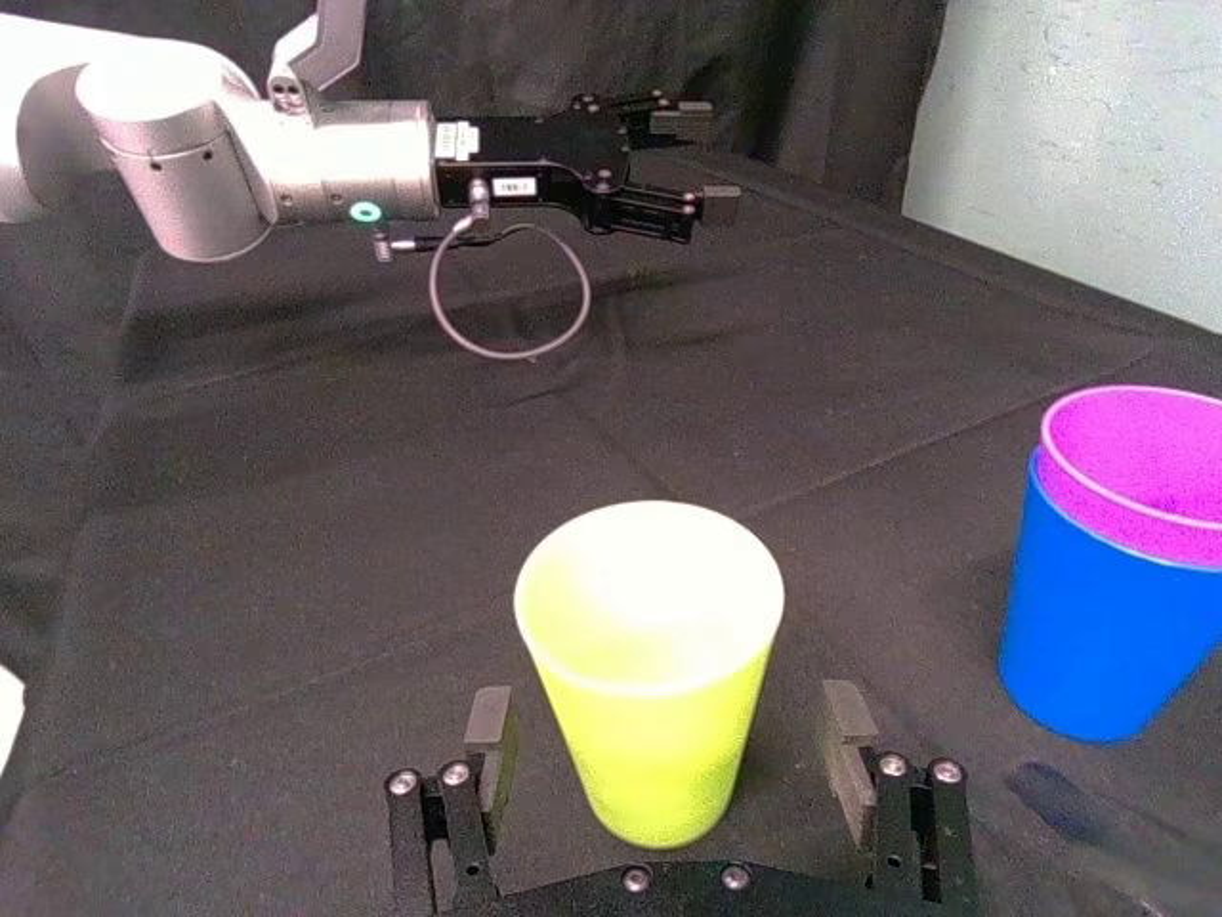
the yellow-green cup located at (650, 660) length	8.7 cm
required jaw opening for the yellow-green cup located at (650, 660)	5.6 cm
measured distance the blue cup located at (1085, 640) to the purple cup located at (1146, 455)	6.3 cm
the purple cup located at (1146, 455) depth (from camera)	22.3 cm
the yellow-green cup located at (650, 660) depth estimate	21.1 cm
